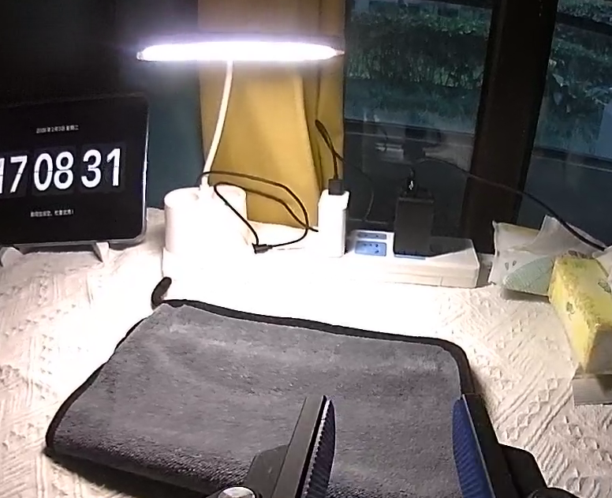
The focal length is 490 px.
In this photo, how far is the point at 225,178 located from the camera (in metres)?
0.58

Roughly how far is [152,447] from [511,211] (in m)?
0.54

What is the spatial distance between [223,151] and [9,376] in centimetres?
34.0

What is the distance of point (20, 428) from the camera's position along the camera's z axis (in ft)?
1.05

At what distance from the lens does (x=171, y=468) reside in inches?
10.94

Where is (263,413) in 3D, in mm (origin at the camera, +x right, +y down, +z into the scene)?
(-34, 117, 337)

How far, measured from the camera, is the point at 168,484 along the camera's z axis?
0.929 ft

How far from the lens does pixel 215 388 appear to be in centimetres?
36.0

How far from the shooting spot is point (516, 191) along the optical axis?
0.61 meters

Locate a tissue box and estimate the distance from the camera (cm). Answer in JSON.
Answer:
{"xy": [606, 309], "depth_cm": 33.7}

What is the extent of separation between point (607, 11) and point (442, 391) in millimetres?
2474

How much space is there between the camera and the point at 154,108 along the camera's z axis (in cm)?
57.9

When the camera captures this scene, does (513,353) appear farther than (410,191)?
No

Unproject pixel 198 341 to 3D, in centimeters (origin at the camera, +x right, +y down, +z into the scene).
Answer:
(-9.4, 7.7, 40.6)

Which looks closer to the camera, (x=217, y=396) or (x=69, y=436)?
(x=69, y=436)

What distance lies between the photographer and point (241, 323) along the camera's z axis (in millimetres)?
436

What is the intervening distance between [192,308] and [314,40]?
0.847 ft

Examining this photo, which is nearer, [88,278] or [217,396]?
[217,396]
